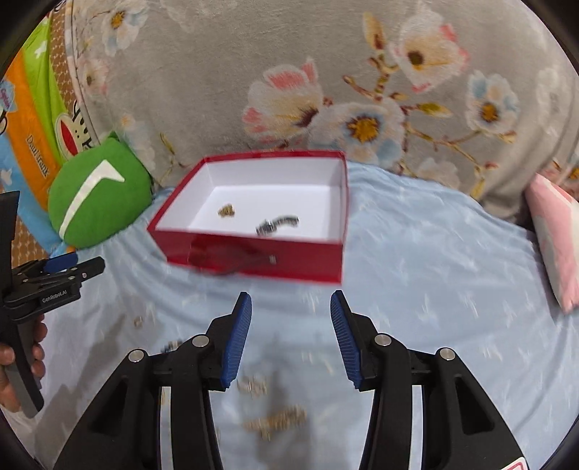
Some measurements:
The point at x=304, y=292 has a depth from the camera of 32.1 centimetres.
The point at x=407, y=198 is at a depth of 41.9 centimetres.
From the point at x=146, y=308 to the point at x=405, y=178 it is 60.2 centimetres.
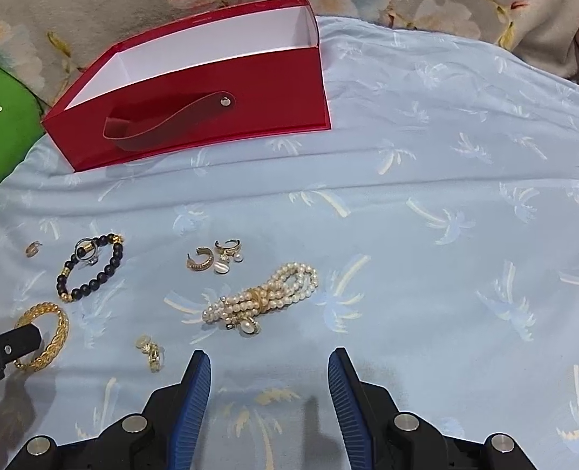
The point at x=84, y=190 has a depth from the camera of 31.9 centimetres.
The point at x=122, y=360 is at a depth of 17.0 centimetres.
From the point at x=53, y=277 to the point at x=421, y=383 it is 28.1 centimetres.
